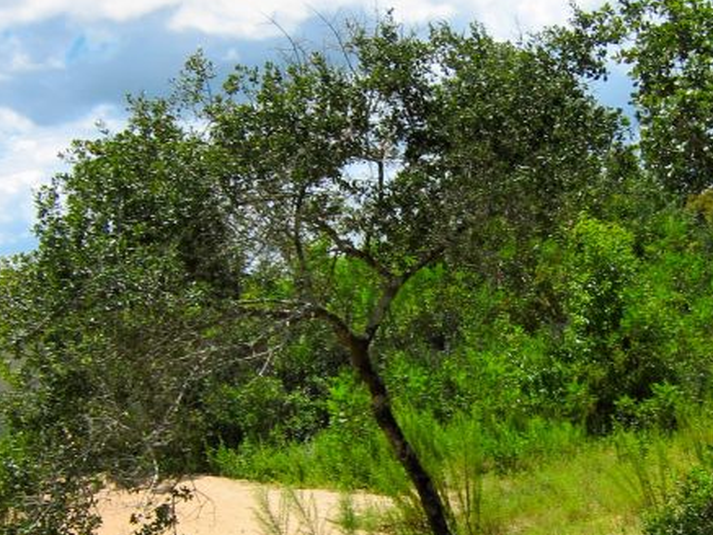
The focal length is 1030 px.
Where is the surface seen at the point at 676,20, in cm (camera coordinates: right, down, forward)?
(163, -126, 510)

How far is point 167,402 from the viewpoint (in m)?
4.77

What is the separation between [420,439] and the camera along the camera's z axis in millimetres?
11430

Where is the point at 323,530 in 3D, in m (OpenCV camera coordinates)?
(-0.31, 2.61, 10.19)

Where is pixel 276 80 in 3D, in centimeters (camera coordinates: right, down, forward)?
(-40, -97, 548)

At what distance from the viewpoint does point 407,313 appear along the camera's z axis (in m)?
7.02

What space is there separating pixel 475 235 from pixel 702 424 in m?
5.98

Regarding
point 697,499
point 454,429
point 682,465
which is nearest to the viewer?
point 697,499

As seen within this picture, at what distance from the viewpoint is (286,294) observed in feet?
18.0

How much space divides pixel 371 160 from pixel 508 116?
77 cm

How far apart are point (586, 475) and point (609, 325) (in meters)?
3.35

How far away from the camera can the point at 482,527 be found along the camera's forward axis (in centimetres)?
944

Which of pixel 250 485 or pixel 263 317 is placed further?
pixel 250 485

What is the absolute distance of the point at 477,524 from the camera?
9474 mm

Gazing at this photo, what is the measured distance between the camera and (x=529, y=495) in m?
10.2

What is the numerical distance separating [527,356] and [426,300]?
25.4 feet

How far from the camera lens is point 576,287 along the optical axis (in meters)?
13.3

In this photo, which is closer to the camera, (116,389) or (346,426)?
(116,389)

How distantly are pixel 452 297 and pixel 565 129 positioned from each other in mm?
1217

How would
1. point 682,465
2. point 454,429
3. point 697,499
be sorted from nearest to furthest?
point 697,499 < point 682,465 < point 454,429

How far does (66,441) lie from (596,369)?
30.8 ft

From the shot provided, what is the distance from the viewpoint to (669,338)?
514 inches
